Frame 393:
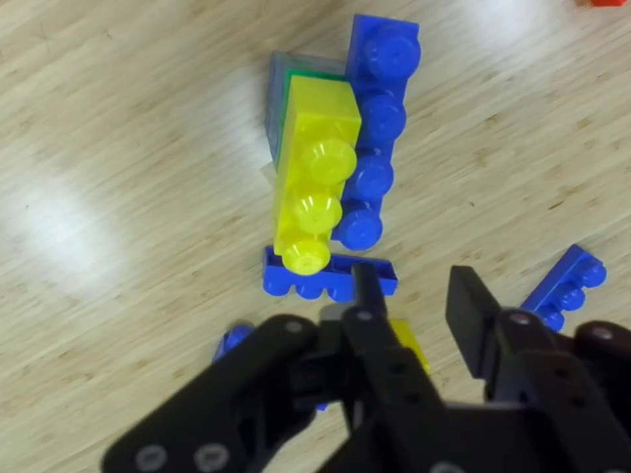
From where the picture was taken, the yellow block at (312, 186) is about 24 centimeters away.
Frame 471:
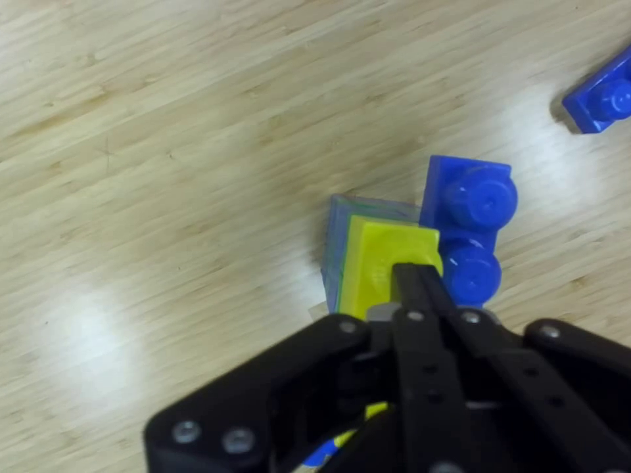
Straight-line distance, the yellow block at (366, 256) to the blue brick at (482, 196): 5 centimeters.
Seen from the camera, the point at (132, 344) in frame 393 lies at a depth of 48 centimeters.
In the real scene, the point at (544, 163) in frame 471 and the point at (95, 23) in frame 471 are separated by 33 centimeters, point to point.
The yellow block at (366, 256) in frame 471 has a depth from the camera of 19 centimeters.
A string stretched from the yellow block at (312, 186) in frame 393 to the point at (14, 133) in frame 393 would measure 28 centimeters.
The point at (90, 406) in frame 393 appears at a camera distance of 51 centimeters.
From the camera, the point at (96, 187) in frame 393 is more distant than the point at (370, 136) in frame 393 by 16 centimeters.
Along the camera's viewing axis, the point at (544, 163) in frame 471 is 35 centimeters out.
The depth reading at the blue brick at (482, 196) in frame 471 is 20 centimeters.
